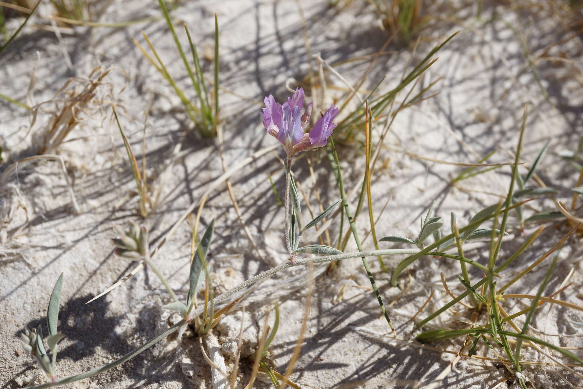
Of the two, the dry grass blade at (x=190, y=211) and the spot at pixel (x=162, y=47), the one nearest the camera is the dry grass blade at (x=190, y=211).
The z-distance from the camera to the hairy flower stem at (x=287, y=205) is 14.4 cm.
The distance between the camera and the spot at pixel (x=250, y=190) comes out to 19.4 cm.
